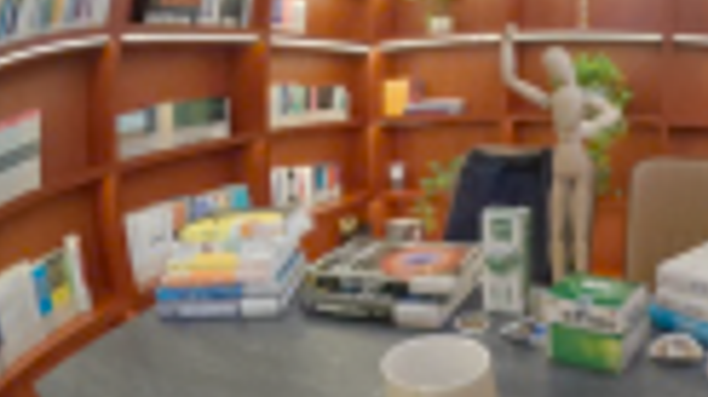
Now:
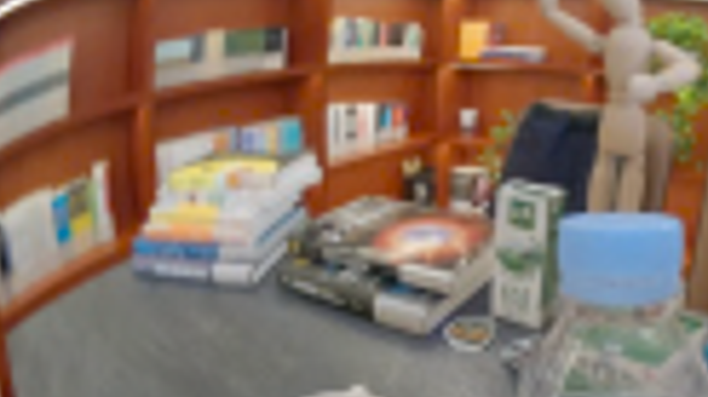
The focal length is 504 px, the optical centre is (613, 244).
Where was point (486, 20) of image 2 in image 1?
[406, 77]
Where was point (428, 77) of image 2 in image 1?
[358, 136]
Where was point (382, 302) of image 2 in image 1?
[402, 308]
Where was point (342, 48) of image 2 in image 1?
[279, 114]
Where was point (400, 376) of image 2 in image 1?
hidden
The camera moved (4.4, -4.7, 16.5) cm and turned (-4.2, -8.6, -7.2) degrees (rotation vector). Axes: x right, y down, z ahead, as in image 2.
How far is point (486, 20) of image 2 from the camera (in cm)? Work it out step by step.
Same point in image 1: (406, 77)
Lens distortion: too large to triangulate
Depth by eye ≈ 245.3 cm
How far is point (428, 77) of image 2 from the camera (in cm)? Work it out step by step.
Same point in image 1: (358, 136)
Lens distortion: too large to triangulate
Depth by eye ≈ 255.7 cm
